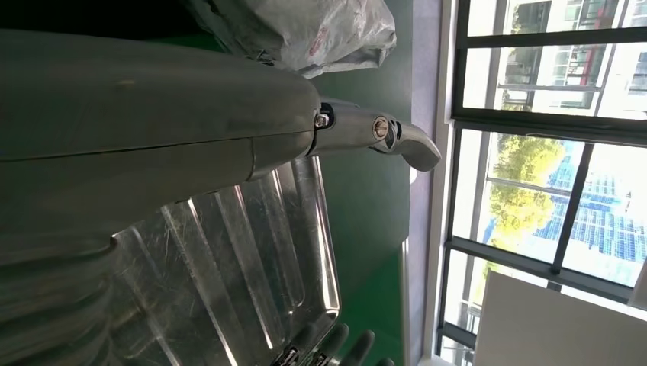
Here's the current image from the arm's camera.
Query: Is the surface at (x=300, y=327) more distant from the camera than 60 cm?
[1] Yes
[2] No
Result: 2
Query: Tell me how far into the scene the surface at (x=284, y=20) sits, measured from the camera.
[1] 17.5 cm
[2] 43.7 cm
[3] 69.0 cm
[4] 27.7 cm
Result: 1
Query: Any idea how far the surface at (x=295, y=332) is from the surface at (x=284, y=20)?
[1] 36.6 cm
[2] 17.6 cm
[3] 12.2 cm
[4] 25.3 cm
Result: 1
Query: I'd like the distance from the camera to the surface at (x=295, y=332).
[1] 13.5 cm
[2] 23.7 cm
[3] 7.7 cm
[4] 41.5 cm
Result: 4
